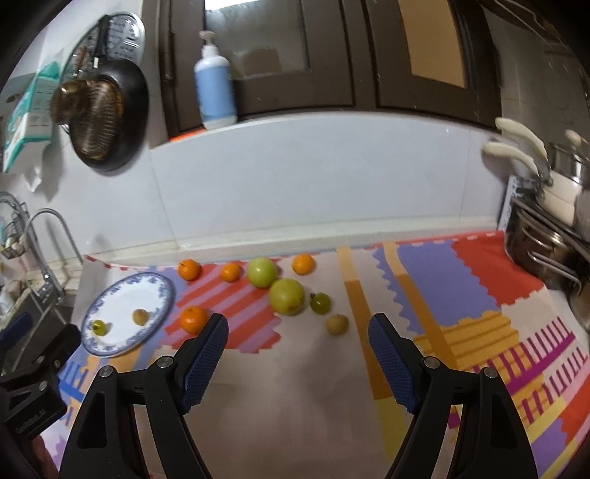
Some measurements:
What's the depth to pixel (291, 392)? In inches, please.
Maybe 8.3 inches.
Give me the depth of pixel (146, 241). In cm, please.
Maybe 41.0 centimetres.
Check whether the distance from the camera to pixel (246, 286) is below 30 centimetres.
No
